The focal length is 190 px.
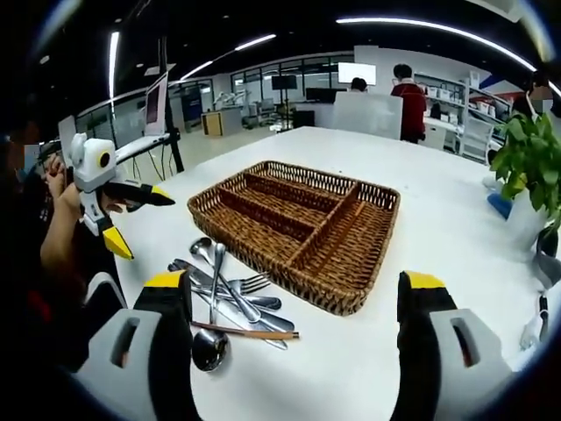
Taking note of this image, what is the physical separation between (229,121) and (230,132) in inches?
11.80

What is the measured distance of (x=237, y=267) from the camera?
260mm

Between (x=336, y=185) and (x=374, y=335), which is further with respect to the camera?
(x=336, y=185)

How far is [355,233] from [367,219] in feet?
0.166

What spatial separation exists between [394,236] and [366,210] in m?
0.079

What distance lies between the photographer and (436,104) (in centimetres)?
293.9

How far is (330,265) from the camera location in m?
0.251

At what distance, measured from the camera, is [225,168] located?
0.615 m

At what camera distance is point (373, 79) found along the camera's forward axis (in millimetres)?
2362

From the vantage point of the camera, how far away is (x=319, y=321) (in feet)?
0.591

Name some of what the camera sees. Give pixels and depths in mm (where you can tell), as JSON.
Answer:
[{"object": "brown wicker tray", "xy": [368, 254], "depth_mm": 256}, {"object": "potted green plant", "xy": [526, 158]}, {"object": "thin brown stick", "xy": [250, 333], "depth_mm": 162}]

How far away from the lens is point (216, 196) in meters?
0.398

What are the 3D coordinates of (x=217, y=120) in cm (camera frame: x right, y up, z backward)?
(-194.9, 209.0, -449.7)

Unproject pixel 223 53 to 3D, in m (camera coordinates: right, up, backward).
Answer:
(-1.860, 4.066, -3.872)

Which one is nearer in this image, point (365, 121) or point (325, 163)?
point (325, 163)

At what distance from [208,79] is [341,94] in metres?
6.086

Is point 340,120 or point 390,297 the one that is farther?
point 340,120

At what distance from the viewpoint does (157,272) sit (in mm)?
238
